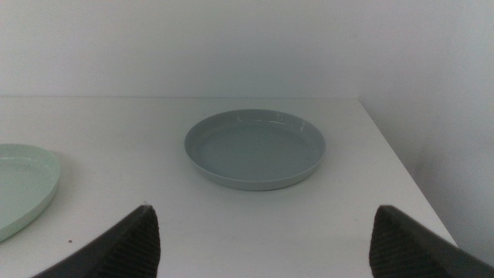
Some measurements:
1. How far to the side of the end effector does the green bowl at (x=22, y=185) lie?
For the green bowl at (x=22, y=185): 10.3 in left.
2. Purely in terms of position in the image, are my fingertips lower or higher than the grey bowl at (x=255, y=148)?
In the image, the fingertips appear lower than the grey bowl at (x=255, y=148).
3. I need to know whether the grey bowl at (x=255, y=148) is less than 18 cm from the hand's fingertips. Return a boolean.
false
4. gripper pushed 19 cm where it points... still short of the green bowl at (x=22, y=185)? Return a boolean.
true
